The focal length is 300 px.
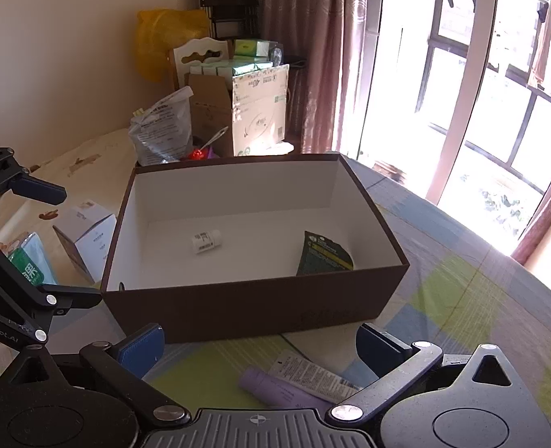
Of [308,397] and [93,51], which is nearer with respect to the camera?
[308,397]

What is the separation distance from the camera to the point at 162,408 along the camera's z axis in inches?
2.16

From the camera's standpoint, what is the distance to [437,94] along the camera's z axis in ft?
8.058

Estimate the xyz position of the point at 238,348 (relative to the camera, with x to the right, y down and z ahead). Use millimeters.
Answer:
(-45, 156, 359)

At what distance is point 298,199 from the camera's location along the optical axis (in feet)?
1.794

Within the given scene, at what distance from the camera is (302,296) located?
322 mm

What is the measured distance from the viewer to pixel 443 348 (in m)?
0.362

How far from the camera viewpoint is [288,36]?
1607 millimetres

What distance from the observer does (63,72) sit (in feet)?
3.592

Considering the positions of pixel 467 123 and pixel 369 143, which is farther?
pixel 369 143

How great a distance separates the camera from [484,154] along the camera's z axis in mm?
2473

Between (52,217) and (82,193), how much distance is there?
0.166 meters

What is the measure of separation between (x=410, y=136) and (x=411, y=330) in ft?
5.671

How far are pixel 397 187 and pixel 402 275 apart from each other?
373 millimetres

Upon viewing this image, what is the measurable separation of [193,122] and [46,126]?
0.813 m

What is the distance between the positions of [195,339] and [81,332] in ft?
0.565

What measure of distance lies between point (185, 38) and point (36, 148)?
0.948 meters

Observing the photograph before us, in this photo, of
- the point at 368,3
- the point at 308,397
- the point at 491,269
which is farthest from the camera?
the point at 368,3

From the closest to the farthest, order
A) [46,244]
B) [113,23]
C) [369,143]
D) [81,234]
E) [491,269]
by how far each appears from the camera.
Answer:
[491,269] < [81,234] < [46,244] < [113,23] < [369,143]

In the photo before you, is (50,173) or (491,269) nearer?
(491,269)

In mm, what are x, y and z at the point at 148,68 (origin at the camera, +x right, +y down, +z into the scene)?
(-609, -793, 1274)

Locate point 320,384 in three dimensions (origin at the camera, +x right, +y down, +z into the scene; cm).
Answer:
(5.4, 18.3, 31.3)

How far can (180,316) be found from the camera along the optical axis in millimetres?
310
